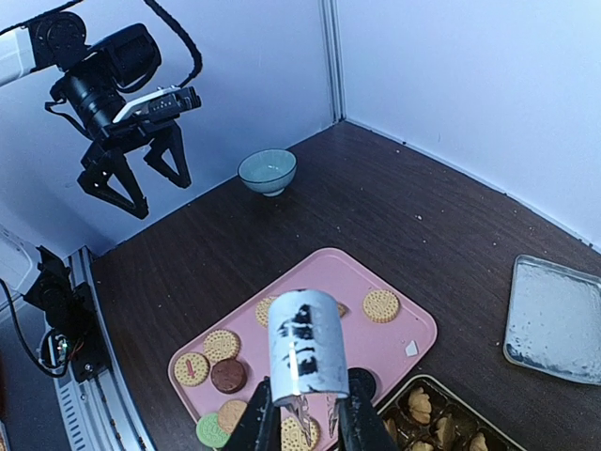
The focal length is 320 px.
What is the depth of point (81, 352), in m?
0.383
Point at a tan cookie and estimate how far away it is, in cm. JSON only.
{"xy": [380, 304], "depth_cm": 40.1}
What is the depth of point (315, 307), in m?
0.077
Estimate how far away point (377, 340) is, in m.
0.374
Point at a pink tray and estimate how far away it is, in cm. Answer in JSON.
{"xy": [374, 347], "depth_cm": 36.9}
